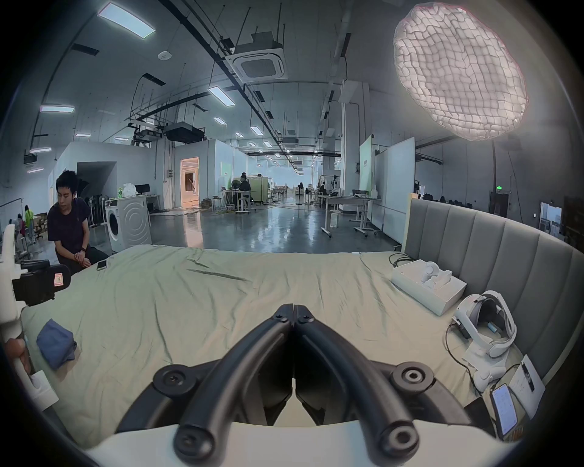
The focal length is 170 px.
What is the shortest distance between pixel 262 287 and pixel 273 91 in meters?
7.380

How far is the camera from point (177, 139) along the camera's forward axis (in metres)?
5.506

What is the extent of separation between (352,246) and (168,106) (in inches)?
257.61

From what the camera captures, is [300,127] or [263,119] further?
[300,127]

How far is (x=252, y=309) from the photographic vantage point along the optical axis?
50.9cm

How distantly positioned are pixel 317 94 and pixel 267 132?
113.23 inches

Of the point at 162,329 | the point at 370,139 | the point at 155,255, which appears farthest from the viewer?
the point at 370,139

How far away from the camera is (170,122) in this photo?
5.042 m

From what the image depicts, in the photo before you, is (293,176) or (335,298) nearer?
(335,298)

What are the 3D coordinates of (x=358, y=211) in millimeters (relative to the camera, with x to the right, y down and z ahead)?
(1889, -621, 4642)

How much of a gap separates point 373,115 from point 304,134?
130.00 inches

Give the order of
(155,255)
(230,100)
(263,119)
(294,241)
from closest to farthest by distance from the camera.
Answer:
1. (155,255)
2. (294,241)
3. (230,100)
4. (263,119)

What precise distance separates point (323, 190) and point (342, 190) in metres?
0.981

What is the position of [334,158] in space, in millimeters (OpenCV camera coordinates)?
(1806, -3191, 6781)

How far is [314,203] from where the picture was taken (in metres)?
6.797

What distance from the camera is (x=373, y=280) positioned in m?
0.682

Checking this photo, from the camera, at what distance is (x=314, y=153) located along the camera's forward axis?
675.1 cm

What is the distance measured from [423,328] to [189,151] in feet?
28.503

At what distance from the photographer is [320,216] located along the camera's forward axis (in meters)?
5.196

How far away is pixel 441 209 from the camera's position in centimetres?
63.3

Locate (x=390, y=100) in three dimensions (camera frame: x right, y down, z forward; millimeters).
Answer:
(3899, -5258, 4753)

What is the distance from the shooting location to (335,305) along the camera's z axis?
21.10 inches

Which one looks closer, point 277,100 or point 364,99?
point 364,99
